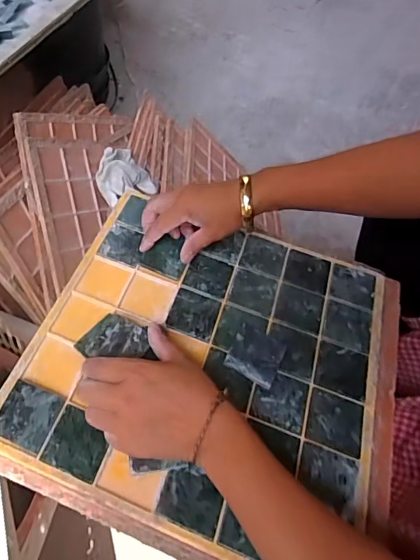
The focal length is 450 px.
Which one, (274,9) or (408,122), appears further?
(274,9)

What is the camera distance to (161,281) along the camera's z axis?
49.2 cm

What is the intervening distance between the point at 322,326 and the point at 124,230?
239mm

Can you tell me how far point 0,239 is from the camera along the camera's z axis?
1.839ft

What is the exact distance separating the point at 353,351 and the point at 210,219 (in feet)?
0.639

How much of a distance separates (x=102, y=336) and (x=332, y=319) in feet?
0.783

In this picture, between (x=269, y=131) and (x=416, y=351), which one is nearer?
(x=416, y=351)

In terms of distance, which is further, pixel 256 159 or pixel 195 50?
pixel 195 50

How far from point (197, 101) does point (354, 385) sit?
0.961 m

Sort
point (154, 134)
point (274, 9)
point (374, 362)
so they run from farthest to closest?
1. point (274, 9)
2. point (154, 134)
3. point (374, 362)

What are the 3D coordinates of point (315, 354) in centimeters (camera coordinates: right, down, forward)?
(10.2, 7.1, 47.6)

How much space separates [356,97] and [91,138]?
3.155 feet

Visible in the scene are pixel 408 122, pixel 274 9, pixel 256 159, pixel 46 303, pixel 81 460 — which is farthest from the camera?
pixel 274 9

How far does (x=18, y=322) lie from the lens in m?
0.669

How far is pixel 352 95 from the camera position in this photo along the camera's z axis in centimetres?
133.6

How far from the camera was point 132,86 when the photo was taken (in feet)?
3.929

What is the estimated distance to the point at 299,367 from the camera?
1.525ft

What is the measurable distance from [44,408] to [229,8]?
63.13 inches

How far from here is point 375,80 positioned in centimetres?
140.2

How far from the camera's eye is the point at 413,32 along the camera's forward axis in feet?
5.342

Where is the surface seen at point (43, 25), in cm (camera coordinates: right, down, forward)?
(-22.9, -35.0, 56.0)

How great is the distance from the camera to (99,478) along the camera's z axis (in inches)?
15.37

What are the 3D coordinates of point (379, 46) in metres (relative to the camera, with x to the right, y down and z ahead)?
(0.578, -0.805, 1.521)
